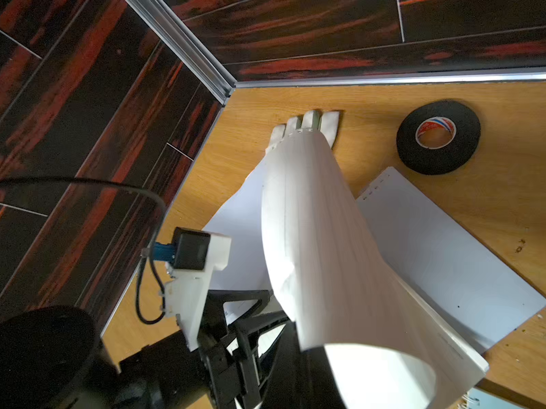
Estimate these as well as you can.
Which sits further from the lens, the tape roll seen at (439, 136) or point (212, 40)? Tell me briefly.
Point (212, 40) is the more distant one.
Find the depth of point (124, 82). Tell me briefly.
It's about 48.3 cm away.
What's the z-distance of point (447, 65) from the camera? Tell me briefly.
Roughly 30.2 cm from the viewpoint.
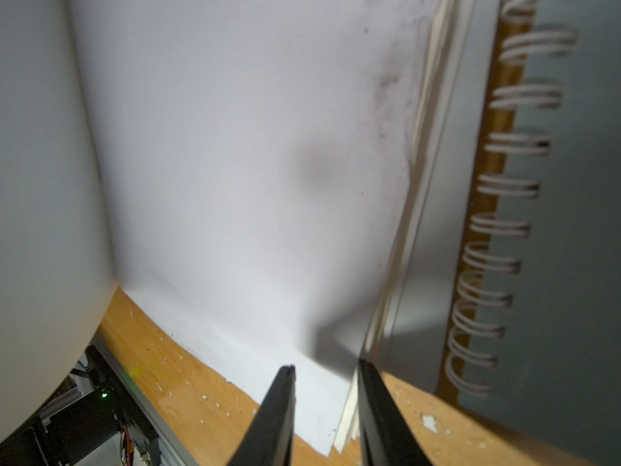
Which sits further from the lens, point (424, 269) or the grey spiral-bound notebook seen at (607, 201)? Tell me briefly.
Point (424, 269) is the more distant one.
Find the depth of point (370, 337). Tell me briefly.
It's about 9.4 cm away.
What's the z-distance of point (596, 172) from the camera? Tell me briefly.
Roughly 4.9 cm from the viewpoint.
